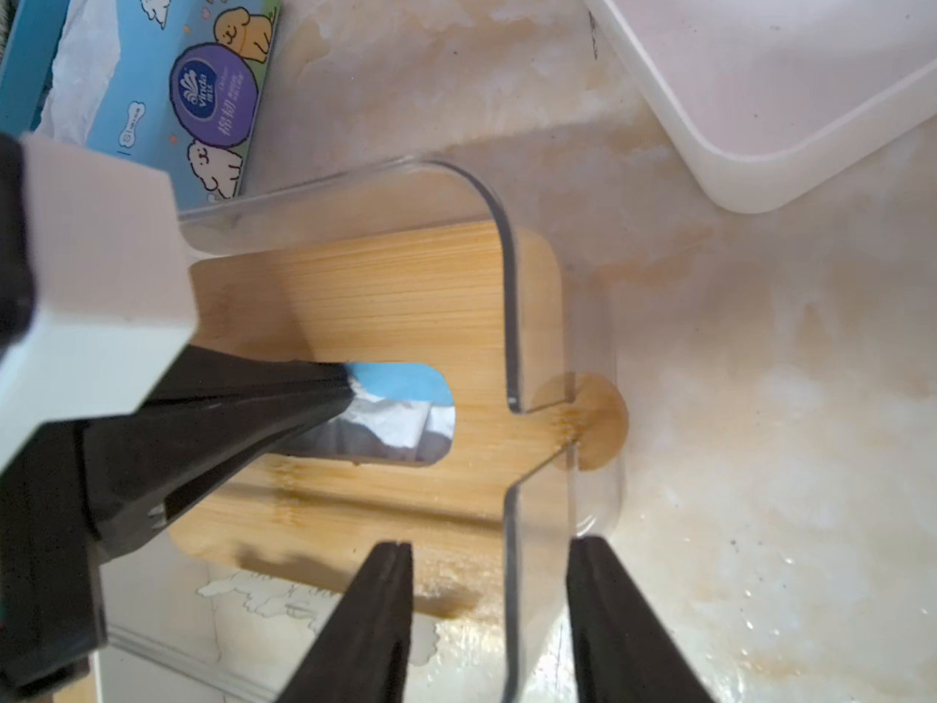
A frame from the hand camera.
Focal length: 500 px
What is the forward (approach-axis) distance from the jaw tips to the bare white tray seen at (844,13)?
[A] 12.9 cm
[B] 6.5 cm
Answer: A
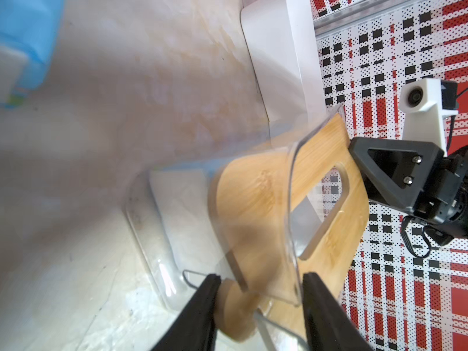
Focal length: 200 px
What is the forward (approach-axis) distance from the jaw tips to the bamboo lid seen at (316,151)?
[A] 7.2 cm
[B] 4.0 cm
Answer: A
